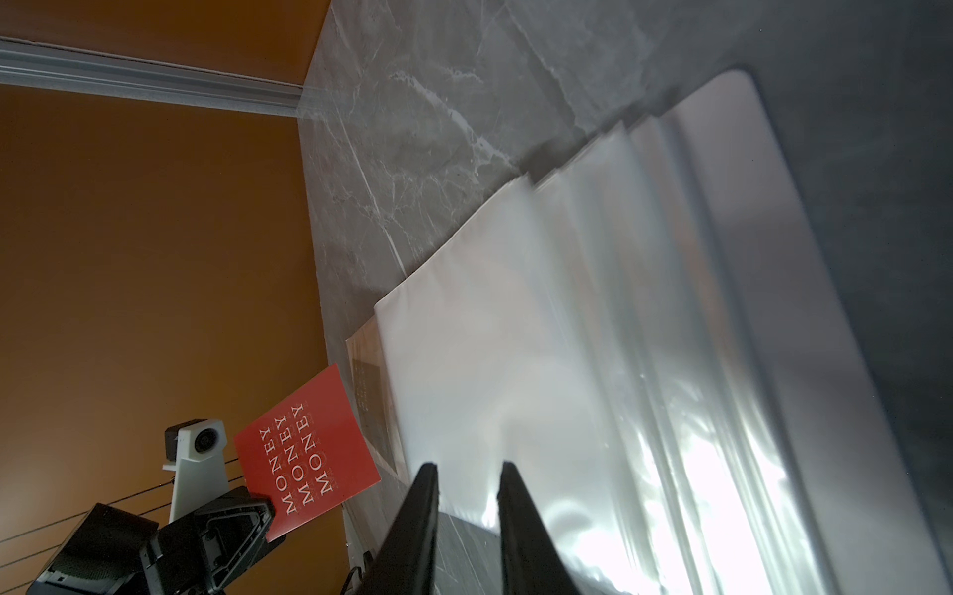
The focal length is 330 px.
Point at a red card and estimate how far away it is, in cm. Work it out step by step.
Pixel: (306, 461)
Edges: (276, 405), (331, 507)
Apparent size = sqrt((331 - 276)^2 + (507 - 405)^2) = 116 px
Actual size: about 9.3 cm
Depth = focal length * actual size / apparent size = 330 * 9.3 / 116 = 26.5 cm
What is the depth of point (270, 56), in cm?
52.7
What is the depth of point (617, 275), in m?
0.11
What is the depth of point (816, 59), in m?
0.07
